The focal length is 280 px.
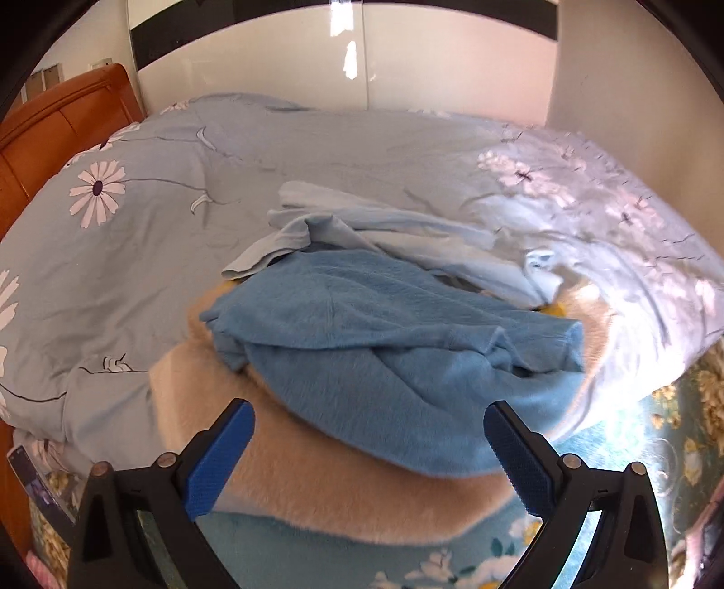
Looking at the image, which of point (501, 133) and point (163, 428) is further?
point (501, 133)

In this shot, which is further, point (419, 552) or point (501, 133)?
point (501, 133)

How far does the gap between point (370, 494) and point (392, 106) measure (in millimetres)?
1385

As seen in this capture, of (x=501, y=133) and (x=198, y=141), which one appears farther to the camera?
(x=501, y=133)

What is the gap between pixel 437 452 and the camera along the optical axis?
14.0 centimetres

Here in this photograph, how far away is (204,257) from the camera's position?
370 mm

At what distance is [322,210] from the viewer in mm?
300

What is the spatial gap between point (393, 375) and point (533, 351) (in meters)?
0.104

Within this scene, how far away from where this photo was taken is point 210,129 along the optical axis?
49.6 cm

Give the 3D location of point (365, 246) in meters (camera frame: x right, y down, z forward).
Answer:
(0.000, -0.069, 0.264)

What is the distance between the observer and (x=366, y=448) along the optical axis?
0.147 metres

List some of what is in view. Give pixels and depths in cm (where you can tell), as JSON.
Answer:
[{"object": "beige furry garment", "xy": [317, 490], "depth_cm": 14.6}, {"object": "wooden headboard", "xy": [54, 123]}, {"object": "light blue daisy-print quilt", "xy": [136, 227], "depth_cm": 34.9}, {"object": "fuzzy blue garment", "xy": [385, 345], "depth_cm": 15.6}, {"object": "pale blue garment", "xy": [385, 222], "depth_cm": 28.8}, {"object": "white wardrobe", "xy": [344, 59]}]

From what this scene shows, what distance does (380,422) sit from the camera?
146 millimetres

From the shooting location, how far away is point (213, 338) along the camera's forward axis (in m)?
0.182

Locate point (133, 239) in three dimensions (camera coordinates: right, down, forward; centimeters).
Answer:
(-40.2, -13.5, 34.3)

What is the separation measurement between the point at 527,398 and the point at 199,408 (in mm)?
219

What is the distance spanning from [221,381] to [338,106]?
1276mm

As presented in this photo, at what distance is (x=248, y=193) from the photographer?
0.472 metres
